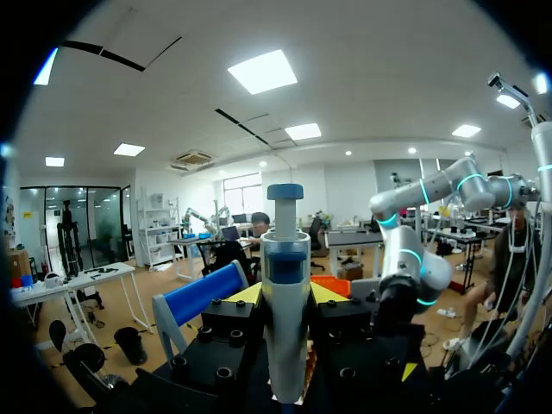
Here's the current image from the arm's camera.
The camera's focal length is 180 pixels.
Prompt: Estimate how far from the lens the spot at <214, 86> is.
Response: 163 cm

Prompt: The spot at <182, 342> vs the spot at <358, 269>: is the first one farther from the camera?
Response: no

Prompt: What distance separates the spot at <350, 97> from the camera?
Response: 207 cm

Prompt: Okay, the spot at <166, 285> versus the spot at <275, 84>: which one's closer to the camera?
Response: the spot at <275, 84>

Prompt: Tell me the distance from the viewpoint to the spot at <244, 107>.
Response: 222 cm

